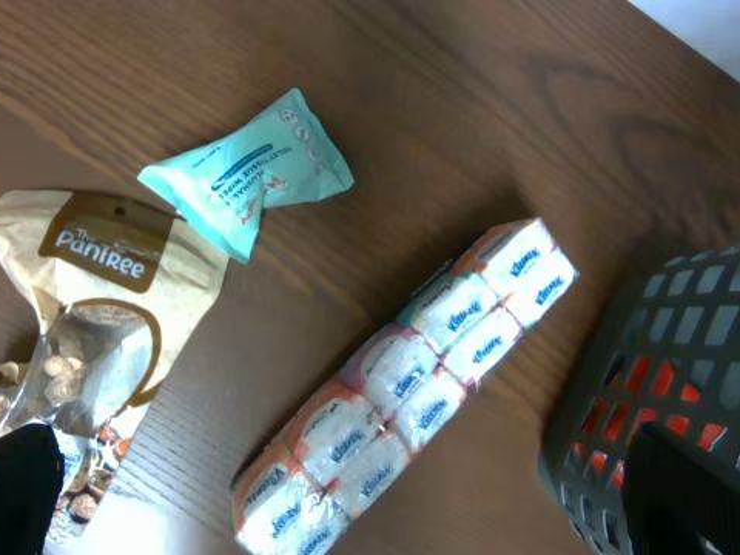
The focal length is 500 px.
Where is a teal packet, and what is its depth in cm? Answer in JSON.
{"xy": [272, 167], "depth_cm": 32.6}
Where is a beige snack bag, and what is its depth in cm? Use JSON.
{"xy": [114, 270], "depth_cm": 31.0}
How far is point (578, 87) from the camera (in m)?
0.413
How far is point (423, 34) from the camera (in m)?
0.393
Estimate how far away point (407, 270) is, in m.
0.383
